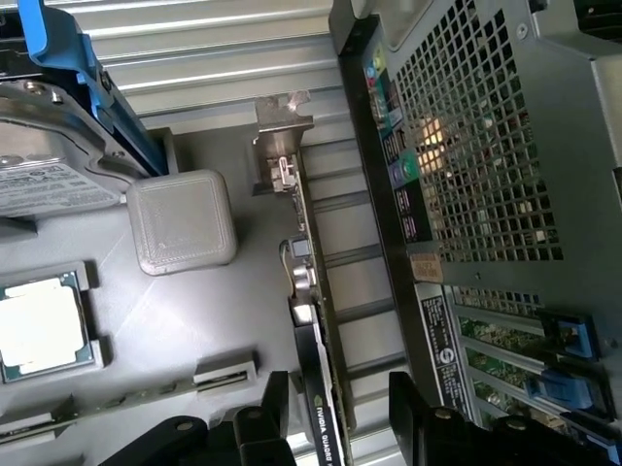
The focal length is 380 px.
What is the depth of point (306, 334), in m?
0.166
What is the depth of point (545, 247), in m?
0.138
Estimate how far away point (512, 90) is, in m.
0.138
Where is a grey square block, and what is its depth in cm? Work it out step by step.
Location: (180, 213)
Opposite edges: (133, 231), (230, 214)
Size in pixels = √((230 − 133)² + (231 − 214)²) = 98 px
Real size ≈ 2.8 cm
Distance from the camera = focal length × real size / size in pixels = 380 × 2.8 / 98 = 10.9 cm
